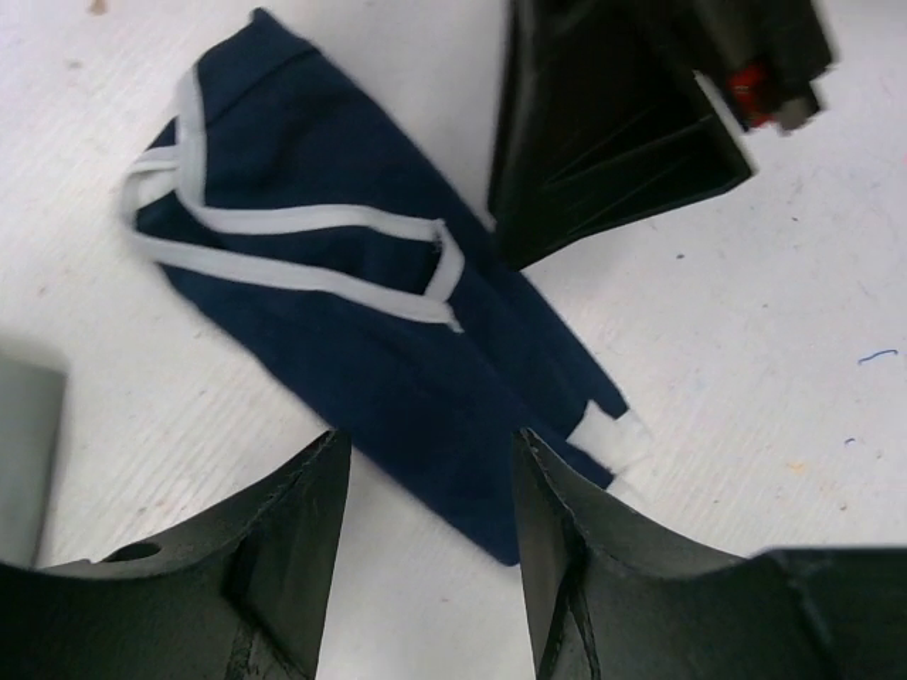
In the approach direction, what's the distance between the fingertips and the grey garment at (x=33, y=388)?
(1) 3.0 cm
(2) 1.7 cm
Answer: 1
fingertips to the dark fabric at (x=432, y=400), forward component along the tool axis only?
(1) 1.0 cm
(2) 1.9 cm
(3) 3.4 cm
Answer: 3
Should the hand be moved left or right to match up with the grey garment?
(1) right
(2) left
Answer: 2
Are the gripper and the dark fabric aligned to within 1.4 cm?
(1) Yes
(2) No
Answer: 2
